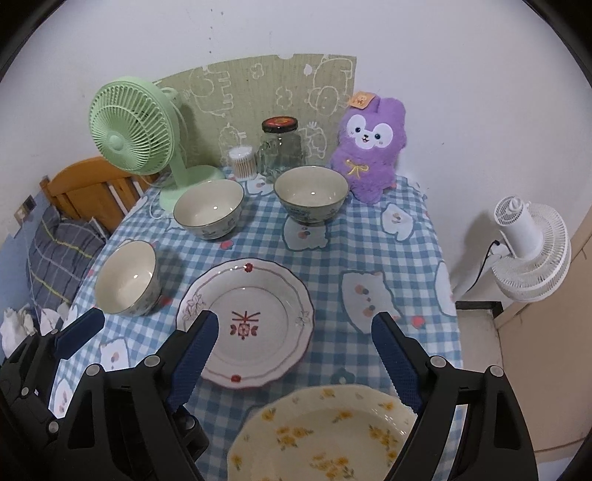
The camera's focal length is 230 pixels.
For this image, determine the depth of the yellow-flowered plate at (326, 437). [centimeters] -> About 18.2 centimeters.
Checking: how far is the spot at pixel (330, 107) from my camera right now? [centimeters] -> About 40.8 centimeters.
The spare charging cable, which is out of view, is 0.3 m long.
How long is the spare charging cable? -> The spare charging cable is 0.3 m long.
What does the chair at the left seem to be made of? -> The chair seems to be made of wood.
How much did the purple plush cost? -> I can't tell its price from the photo.
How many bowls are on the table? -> There are three bowls on the table.
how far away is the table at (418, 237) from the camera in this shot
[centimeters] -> About 36.4 centimeters.
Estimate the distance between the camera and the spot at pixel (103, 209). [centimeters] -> About 71.4 centimeters.
